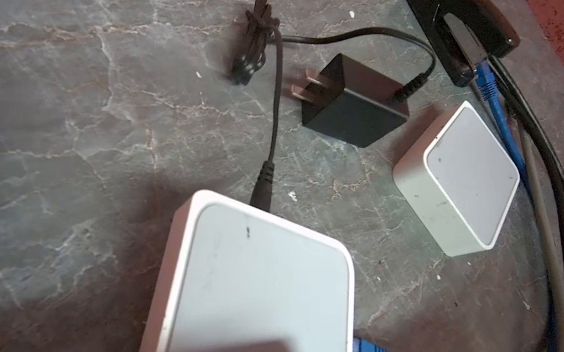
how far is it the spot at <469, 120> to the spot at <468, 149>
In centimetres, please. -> Approximately 3.0 cm.
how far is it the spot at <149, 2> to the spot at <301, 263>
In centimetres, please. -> Approximately 15.3 cm.
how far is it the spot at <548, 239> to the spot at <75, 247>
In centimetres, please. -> Approximately 36.5 cm.
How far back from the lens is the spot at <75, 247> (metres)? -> Depth: 0.100 m.
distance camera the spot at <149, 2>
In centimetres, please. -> Somewhere near 16.6 cm.
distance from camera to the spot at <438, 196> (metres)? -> 0.214 m, roughly.
